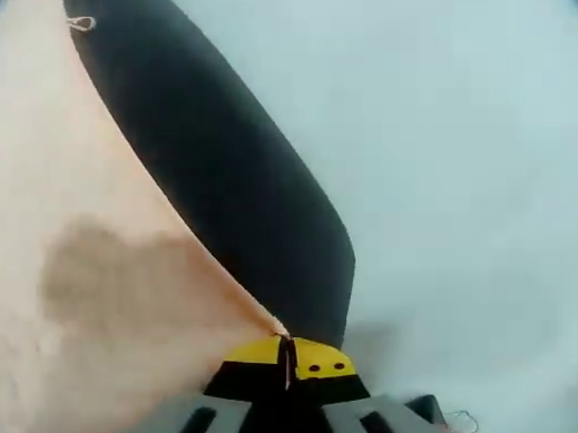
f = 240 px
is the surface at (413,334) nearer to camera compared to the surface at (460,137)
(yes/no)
No
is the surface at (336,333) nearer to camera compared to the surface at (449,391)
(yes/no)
Yes
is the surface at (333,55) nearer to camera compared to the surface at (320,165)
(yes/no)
Yes
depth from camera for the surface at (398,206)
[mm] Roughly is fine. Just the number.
319
